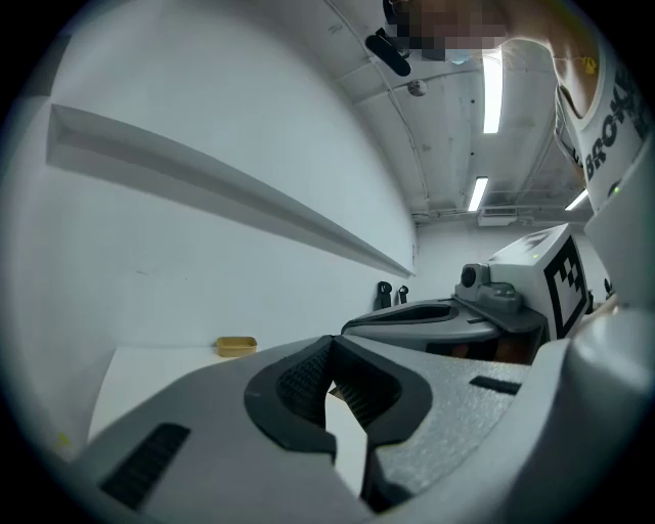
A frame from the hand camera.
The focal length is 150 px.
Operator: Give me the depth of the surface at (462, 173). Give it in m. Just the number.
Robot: 2.35
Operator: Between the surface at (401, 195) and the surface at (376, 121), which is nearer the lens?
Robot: surface at (376, 121)
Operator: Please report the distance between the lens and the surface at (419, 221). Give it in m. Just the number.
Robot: 4.29
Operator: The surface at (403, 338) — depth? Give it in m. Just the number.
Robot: 0.08
